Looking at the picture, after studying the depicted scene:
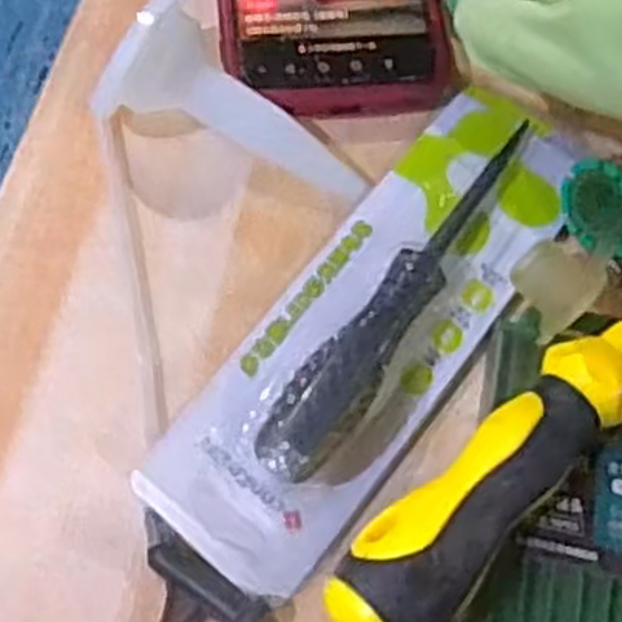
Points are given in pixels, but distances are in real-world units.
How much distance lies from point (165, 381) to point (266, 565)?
63 mm

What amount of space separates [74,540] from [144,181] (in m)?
0.12

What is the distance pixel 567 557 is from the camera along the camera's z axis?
0.29 m

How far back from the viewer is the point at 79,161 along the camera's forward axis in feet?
1.09

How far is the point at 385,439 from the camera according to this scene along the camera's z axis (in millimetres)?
309

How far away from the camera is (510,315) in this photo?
0.32 m

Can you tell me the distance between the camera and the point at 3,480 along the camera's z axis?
300 millimetres

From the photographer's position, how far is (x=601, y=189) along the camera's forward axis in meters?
0.31

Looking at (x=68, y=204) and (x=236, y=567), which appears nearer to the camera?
(x=236, y=567)

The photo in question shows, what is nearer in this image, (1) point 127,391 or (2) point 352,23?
(1) point 127,391

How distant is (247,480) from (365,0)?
17.7 cm

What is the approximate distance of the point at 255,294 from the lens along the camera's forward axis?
327 millimetres

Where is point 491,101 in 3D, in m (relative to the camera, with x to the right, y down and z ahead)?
(0.065, -0.076, 0.352)

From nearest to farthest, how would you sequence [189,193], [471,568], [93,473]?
[471,568], [93,473], [189,193]

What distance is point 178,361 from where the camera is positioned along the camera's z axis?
0.31 meters

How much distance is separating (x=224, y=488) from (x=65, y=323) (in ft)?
0.24

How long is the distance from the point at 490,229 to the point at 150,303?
0.11 metres

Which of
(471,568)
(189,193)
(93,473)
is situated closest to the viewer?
(471,568)

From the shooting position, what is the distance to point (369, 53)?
0.35m

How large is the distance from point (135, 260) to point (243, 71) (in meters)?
0.08

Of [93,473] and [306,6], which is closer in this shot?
[93,473]

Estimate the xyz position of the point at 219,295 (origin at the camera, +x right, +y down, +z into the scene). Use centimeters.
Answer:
(-2.9, -0.6, 32.5)

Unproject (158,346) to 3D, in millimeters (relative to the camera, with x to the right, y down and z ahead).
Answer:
(-48, 10, 315)
